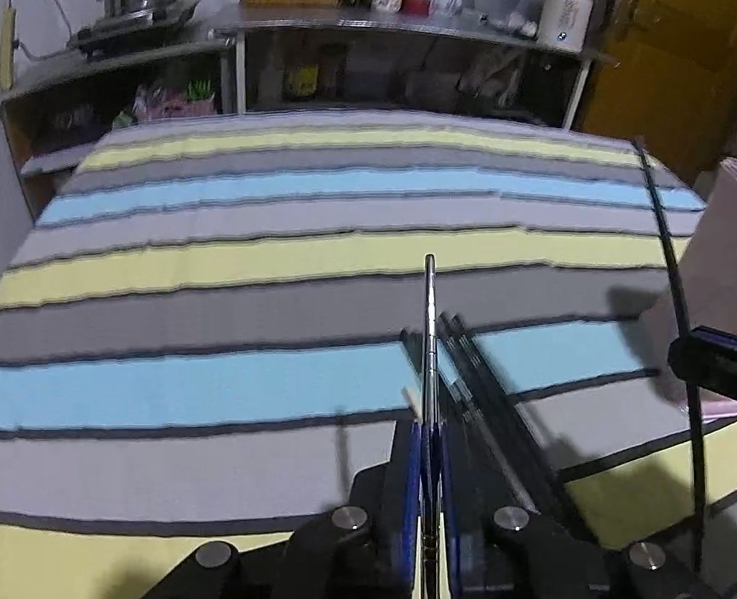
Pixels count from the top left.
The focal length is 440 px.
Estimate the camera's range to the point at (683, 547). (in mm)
159 mm
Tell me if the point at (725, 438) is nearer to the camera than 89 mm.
no
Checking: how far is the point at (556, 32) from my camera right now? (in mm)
1025 mm
